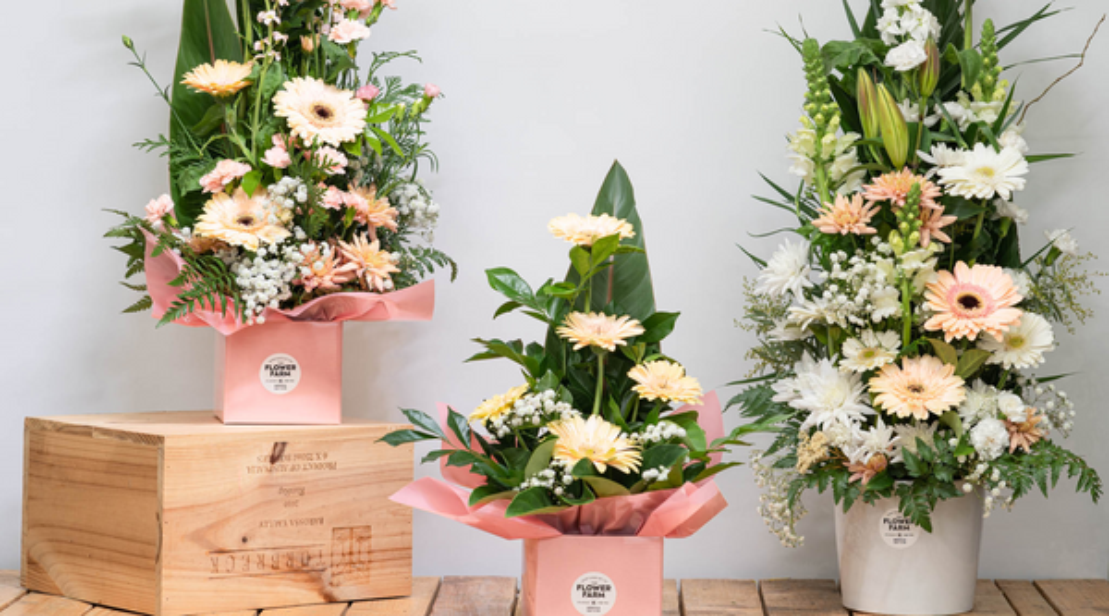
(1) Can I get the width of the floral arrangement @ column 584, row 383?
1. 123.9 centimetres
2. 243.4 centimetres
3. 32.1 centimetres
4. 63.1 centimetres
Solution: 3
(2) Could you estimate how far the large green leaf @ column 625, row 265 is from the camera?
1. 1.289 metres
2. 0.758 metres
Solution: 1
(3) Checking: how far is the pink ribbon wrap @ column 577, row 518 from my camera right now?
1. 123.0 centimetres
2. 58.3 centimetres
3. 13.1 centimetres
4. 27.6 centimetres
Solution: 1
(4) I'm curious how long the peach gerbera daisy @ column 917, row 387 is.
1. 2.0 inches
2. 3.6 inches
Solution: 2
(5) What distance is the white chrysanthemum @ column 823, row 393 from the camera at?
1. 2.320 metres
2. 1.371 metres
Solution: 2
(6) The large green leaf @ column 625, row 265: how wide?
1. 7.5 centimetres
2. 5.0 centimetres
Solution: 1
